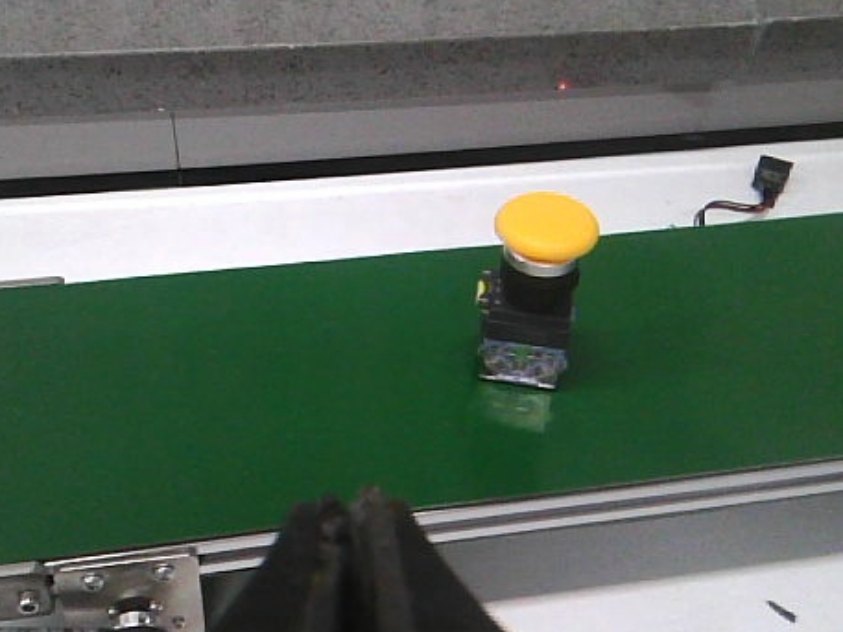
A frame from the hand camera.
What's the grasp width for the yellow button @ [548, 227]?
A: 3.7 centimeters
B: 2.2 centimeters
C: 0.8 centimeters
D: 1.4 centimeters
A
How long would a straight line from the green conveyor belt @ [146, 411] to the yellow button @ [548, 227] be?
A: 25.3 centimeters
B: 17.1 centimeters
B
